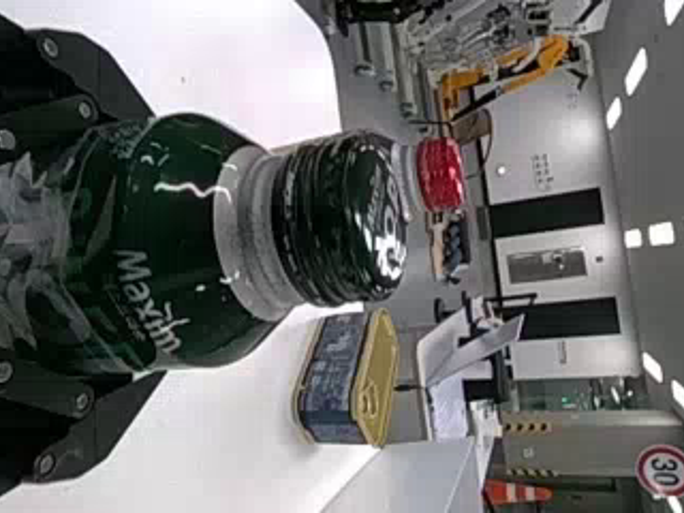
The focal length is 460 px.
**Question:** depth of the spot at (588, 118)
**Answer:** 266.0 in

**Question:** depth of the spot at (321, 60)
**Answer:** 17.2 in

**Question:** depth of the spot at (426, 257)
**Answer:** 179.6 in

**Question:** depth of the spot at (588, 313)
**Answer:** 293.7 in

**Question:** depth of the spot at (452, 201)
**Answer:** 9.3 in

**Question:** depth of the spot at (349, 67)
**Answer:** 121.0 in

